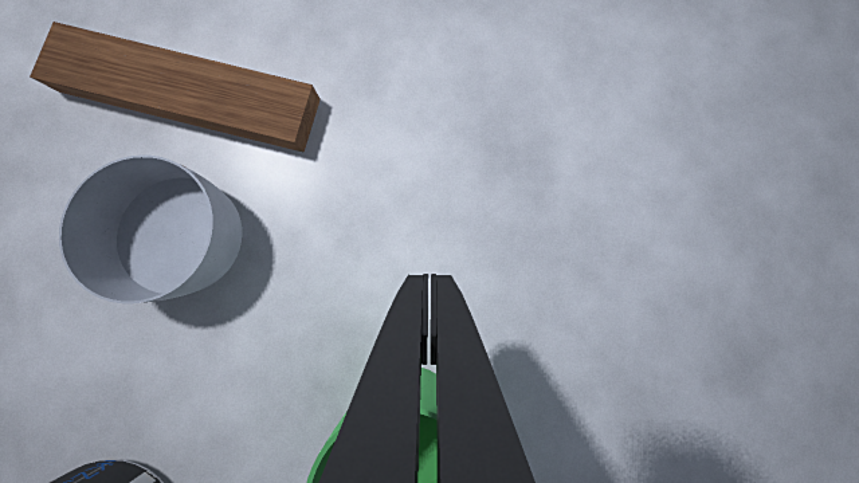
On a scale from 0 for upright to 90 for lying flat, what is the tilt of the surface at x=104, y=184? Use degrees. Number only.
2
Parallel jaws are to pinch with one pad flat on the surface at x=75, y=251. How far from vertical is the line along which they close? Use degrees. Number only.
89
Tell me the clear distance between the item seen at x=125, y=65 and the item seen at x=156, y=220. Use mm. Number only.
28
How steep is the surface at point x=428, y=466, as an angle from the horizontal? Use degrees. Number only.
0
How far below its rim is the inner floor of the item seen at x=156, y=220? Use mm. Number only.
25
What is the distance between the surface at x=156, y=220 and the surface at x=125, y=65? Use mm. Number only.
85
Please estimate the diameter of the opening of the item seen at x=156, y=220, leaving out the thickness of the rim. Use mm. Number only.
66
